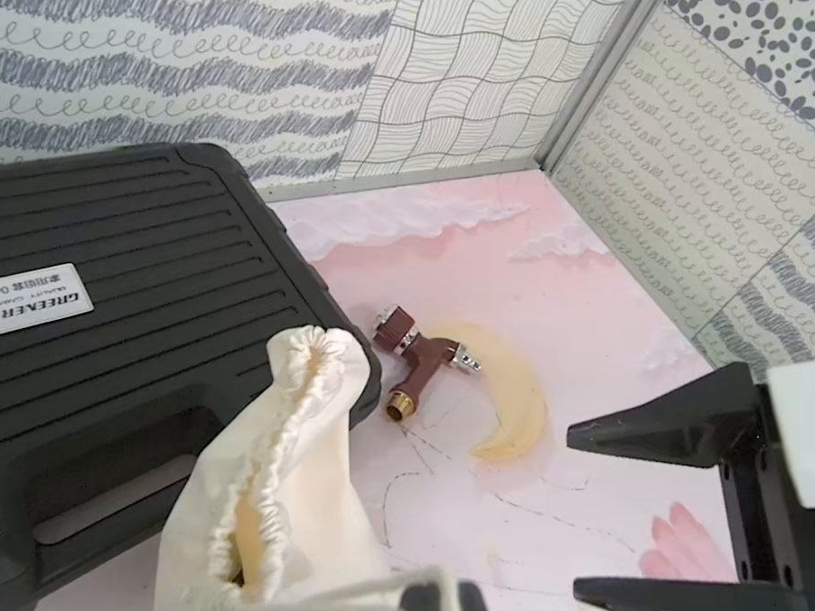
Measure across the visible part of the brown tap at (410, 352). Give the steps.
Real size ≈ 6.9 cm
Opposite edges: (385, 313), (428, 380)
Size in the image = √((428 - 385)² + (380 - 313)²) = 80 px
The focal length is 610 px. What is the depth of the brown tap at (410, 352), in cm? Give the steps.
Distance = focal length × real size / size in the image = 610 × 6.9 / 80 = 52.6 cm
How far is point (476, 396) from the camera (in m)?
0.587
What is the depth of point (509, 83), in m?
0.809
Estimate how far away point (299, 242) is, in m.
0.624
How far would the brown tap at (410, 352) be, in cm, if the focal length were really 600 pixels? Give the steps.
Distance = focal length × real size / size in the image = 600 × 6.9 / 80 = 51.8 cm
